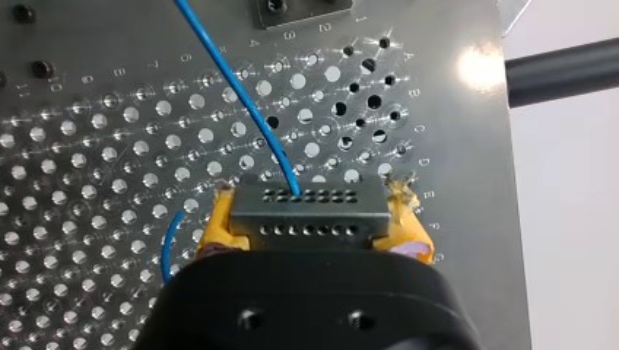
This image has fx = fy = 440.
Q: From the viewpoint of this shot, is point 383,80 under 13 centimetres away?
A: no
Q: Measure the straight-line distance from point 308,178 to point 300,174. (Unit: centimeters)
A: 0.6
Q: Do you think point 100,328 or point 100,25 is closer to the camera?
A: point 100,25
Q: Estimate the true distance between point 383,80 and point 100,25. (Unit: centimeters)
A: 16.2
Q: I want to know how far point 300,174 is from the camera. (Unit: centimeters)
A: 26.1
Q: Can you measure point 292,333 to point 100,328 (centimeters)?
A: 26.9
